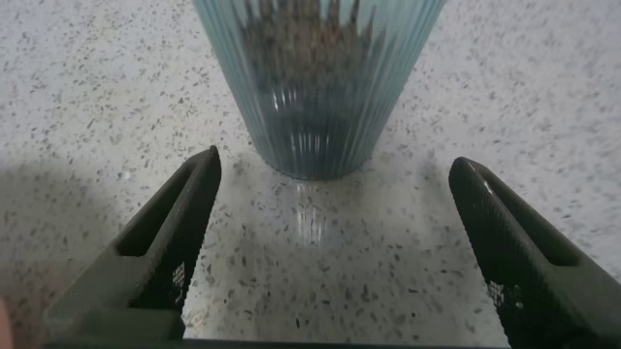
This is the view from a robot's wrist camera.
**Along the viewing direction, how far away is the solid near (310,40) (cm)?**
Around 8.0 cm.

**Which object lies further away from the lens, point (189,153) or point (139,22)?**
Point (139,22).

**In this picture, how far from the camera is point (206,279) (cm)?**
Around 14.0 cm.

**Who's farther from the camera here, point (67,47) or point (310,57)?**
Point (67,47).

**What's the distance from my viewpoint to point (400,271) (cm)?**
Around 14.2 cm.

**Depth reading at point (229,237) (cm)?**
Around 14.9 cm.

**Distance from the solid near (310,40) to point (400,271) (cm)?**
Around 10.7 cm.

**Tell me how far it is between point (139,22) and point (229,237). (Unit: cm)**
Around 17.2 cm.

